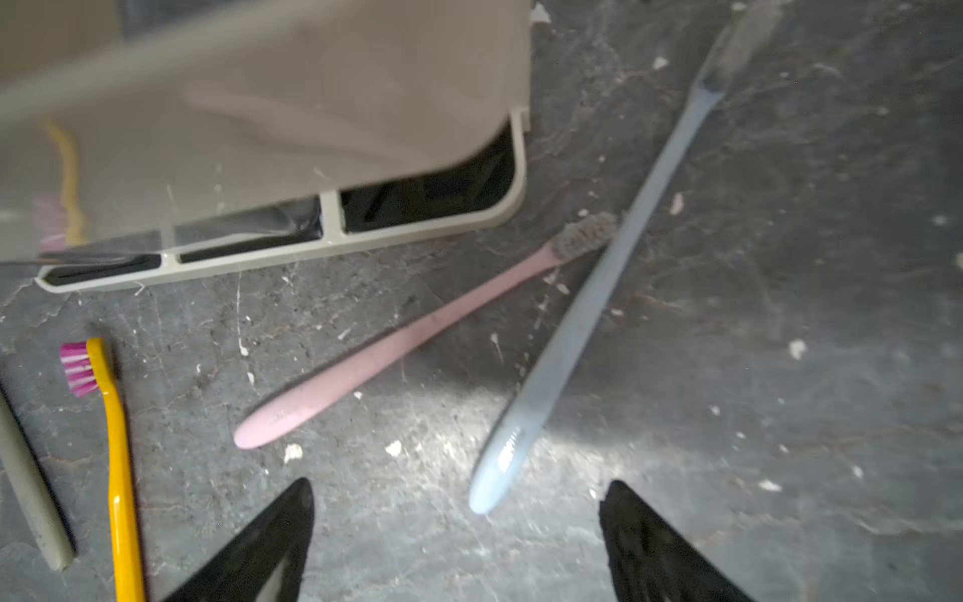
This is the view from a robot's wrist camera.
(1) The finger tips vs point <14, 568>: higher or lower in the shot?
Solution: higher
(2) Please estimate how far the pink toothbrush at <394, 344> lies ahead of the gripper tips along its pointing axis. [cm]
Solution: ~5.7 cm
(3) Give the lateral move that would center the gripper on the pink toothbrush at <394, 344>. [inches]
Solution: 1.2 in left
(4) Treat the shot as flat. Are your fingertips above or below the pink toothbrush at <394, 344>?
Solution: below
